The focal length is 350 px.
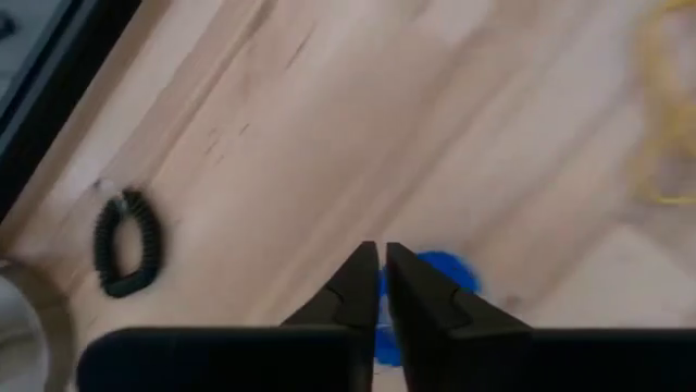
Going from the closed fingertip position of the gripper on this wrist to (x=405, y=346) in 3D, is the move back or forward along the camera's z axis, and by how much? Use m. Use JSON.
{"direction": "back", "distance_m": 0.025}

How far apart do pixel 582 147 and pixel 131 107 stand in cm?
22.2

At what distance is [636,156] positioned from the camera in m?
0.141

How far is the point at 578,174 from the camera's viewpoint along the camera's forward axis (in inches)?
5.71

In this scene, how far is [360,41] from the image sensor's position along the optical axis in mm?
165

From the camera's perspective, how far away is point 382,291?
14.9 centimetres

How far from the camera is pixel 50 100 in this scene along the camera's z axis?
0.187 metres

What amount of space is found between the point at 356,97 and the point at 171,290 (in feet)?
0.449

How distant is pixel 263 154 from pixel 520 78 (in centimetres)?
12.2

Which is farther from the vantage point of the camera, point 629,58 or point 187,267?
point 187,267

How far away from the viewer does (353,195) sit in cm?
16.4

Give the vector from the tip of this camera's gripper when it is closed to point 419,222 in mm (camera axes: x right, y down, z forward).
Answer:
(20, -9, 49)

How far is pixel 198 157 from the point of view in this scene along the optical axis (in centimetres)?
18.1

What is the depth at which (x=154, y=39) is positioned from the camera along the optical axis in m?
0.188

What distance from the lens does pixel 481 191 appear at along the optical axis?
15.3 cm

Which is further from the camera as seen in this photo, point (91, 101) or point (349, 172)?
point (91, 101)

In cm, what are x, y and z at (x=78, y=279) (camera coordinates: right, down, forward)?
(-15.2, 4.5, 19.5)

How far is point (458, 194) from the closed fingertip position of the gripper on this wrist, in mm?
62

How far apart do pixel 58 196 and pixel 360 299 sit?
21.5cm

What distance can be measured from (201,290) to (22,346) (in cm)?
9.8

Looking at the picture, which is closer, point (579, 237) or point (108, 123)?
point (579, 237)

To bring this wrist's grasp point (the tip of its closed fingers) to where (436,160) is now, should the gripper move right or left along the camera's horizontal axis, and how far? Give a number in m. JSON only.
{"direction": "right", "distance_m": 0.028}

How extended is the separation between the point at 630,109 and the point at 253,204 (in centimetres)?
16.9

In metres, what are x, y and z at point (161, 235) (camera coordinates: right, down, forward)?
(-0.100, 0.019, 0.185)

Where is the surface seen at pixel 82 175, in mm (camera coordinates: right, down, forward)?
(-151, -13, 196)
